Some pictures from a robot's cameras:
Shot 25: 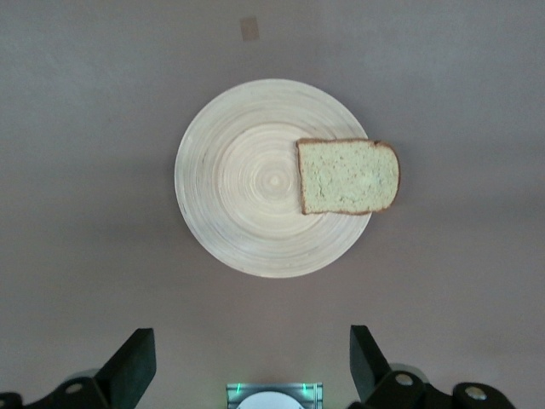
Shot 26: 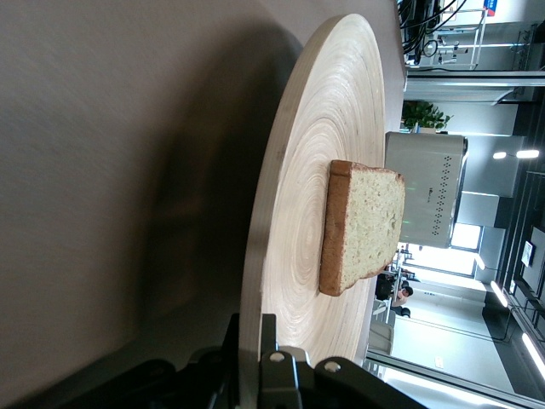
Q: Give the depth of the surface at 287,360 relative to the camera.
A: about 115 millimeters
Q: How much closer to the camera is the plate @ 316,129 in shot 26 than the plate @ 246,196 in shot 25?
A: 309 millimeters
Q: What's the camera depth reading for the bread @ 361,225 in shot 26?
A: about 288 millimeters
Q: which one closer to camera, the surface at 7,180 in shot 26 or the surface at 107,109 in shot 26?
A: the surface at 7,180 in shot 26
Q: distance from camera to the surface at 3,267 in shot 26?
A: about 79 millimeters
